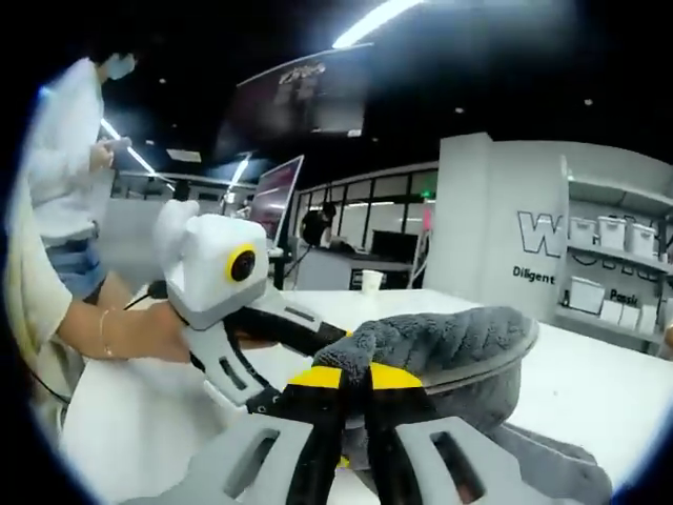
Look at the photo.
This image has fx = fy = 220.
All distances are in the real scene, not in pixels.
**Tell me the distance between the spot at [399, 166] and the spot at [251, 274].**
They're about 428.6 centimetres apart.

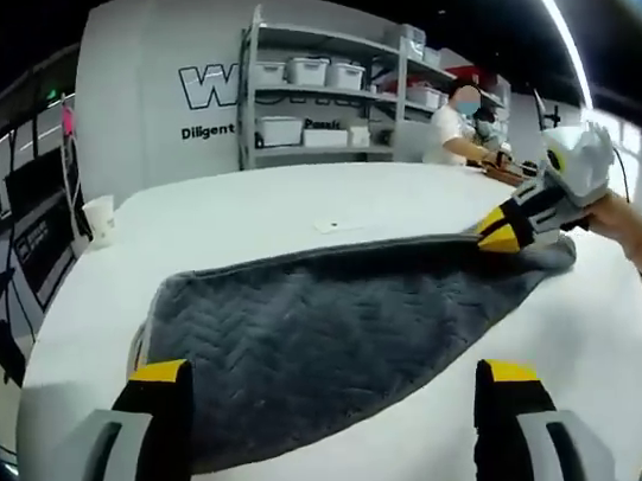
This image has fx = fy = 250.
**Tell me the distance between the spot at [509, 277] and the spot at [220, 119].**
They're about 255.9 centimetres apart.

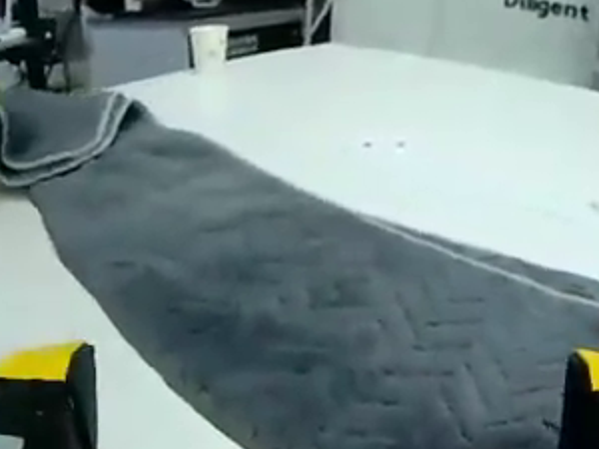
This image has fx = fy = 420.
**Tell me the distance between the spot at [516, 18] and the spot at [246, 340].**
They're about 255.5 centimetres apart.

